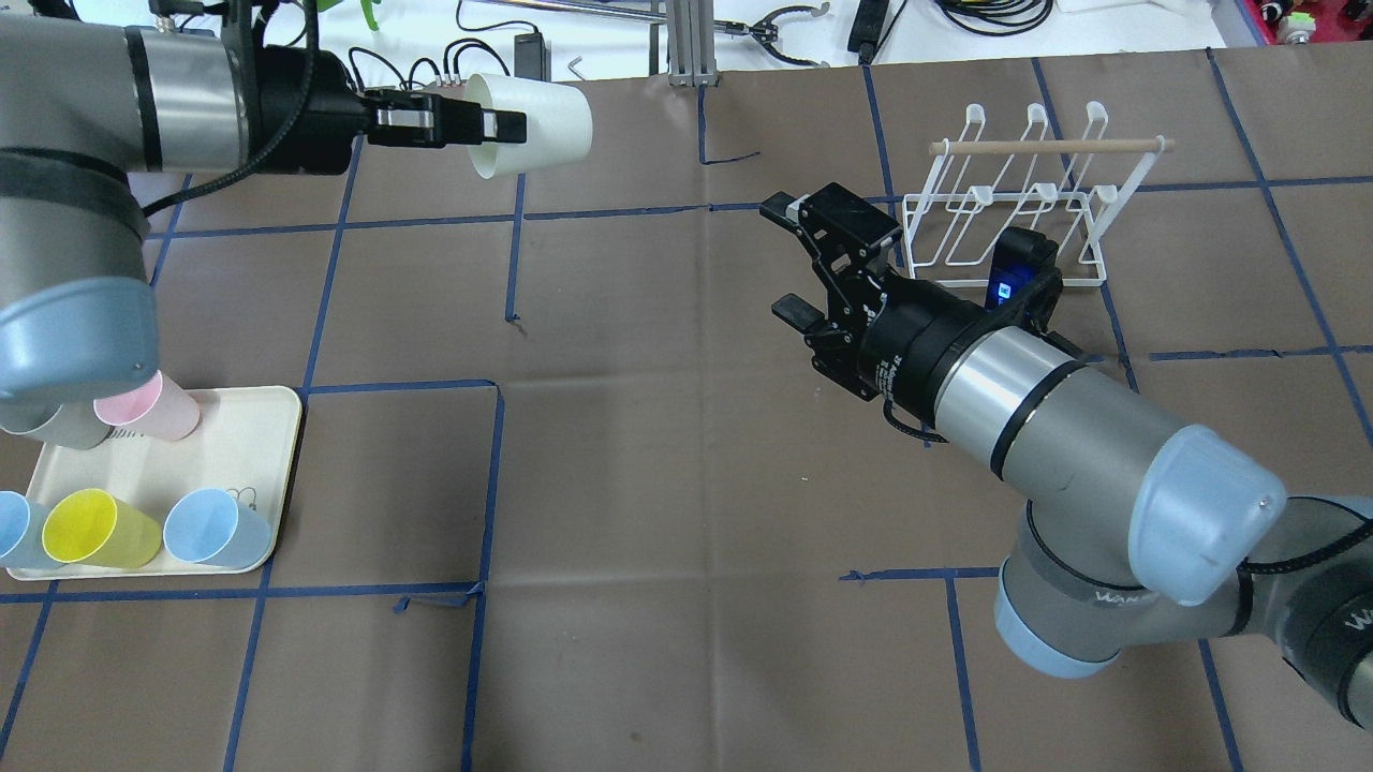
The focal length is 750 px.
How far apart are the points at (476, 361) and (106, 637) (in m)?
0.482
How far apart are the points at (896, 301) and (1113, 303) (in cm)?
60.5
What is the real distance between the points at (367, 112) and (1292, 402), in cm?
96.2
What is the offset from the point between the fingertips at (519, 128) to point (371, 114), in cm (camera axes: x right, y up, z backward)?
-6.8, -2.5, 9.9
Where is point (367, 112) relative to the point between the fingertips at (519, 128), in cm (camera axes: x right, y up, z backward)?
-7.0, -2.5, 10.0
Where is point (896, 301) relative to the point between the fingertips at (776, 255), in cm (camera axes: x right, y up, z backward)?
5.8, -4.5, 10.5
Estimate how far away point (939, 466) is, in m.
0.825
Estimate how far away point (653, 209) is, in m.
0.985
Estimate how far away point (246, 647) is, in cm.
78.1
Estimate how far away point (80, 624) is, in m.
0.803
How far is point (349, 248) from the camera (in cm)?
98.9
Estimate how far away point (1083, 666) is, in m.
0.439
